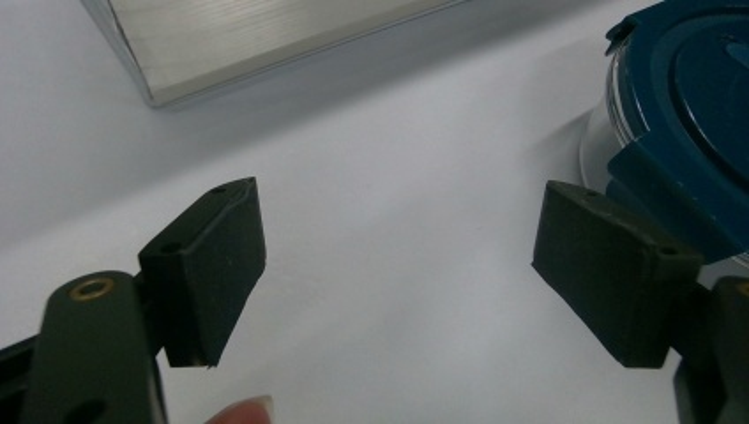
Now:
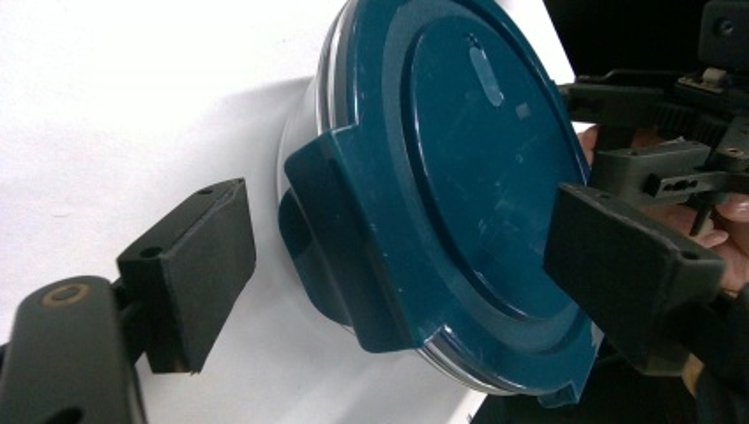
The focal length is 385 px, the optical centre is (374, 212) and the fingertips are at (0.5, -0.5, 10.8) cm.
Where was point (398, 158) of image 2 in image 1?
[685, 143]
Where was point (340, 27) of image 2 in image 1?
[616, 75]
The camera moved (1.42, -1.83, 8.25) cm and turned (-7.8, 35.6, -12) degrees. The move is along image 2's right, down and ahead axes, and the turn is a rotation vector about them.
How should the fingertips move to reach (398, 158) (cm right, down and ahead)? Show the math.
In image 1: (685, 143)
Lens distortion: small, but the parallax is too slight for a reliable depth
Depth by eye ≈ 8.6 cm
Right of the camera = (x - centre x) × depth / focal length = (398 - 374) × 8.6 / 385 = 0.5 cm
Down from the camera = (y - centre y) × depth / focal length = (158 - 212) × 8.6 / 385 = -1.2 cm
From the fingertips = (right, down, depth) - fingertips = (0.5, -1.2, 8.6) - (0.5, -0.5, 10.8) = (0.0, -0.7, -2.2) cm
Would closing now pinch that exact spot? maybe
